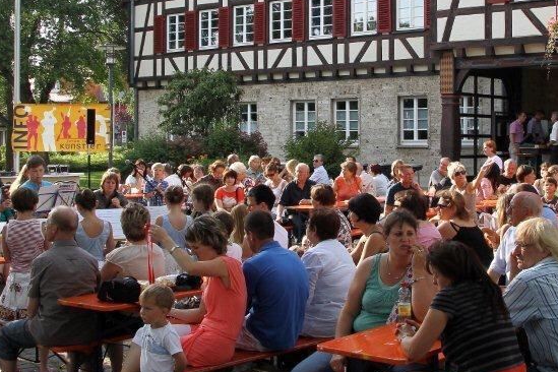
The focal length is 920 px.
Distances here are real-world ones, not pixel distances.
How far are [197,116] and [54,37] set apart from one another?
14682 mm

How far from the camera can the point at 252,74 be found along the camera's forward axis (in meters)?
28.7

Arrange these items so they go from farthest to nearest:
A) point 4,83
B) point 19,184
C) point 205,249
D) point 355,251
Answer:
point 4,83, point 19,184, point 355,251, point 205,249

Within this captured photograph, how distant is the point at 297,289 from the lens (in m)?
6.45

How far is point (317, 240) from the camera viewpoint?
266 inches

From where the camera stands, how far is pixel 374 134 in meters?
25.8

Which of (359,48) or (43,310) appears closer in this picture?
(43,310)

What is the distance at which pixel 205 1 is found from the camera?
1178 inches

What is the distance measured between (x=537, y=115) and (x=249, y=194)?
1591 cm

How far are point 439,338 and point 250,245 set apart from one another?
193cm

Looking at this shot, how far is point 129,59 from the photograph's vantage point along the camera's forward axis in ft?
108

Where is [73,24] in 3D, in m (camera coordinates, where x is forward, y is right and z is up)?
(38.36, -8.53, 6.72)

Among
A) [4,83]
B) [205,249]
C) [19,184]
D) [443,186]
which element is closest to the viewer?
[205,249]

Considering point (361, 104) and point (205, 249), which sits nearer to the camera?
point (205, 249)

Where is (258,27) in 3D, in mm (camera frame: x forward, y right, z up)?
(28427, -636, 4929)

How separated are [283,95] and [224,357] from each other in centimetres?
2224

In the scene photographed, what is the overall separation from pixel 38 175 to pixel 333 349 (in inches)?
225

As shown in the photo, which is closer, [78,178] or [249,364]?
[249,364]

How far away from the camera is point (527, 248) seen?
16.5 feet

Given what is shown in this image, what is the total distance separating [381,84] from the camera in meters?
25.5

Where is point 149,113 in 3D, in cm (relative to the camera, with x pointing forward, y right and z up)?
(3185, -444, 252)

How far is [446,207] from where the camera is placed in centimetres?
780

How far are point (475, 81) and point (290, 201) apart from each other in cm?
1089
